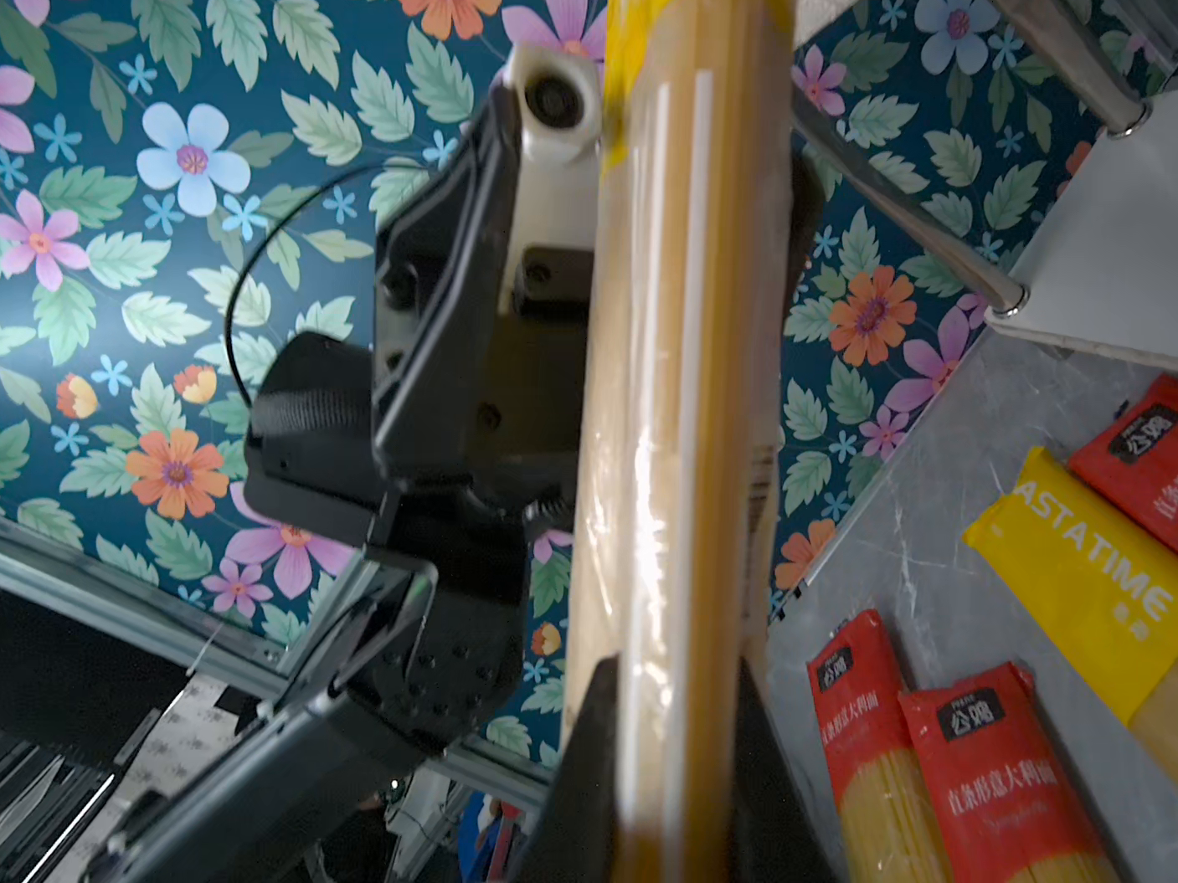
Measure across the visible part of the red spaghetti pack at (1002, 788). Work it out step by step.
True span ≈ 7.4 cm
Opposite edges: (935, 809), (1064, 770)
Span in the image = sqrt((1064 - 935)^2 + (809 - 770)^2) = 135 px
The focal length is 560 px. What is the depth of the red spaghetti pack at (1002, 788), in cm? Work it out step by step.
Distance = focal length * true span / span in the image = 560 * 7.4 / 135 = 30.7 cm
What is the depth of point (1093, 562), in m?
0.34
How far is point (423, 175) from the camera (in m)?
0.51
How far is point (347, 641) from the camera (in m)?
0.24
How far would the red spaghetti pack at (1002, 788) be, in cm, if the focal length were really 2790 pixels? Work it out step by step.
Distance = focal length * true span / span in the image = 2790 * 7.4 / 135 = 152.9 cm
